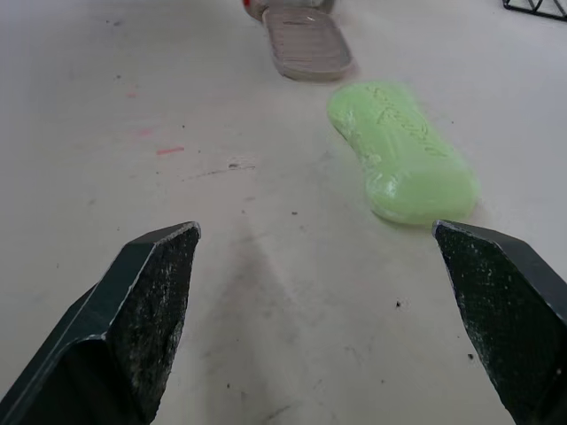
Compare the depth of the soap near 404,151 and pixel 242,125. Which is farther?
pixel 242,125
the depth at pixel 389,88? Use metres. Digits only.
0.18
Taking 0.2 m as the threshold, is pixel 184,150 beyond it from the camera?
No.
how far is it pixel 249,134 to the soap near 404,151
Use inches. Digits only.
3
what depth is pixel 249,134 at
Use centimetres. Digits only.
18
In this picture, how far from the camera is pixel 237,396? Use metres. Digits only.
0.10
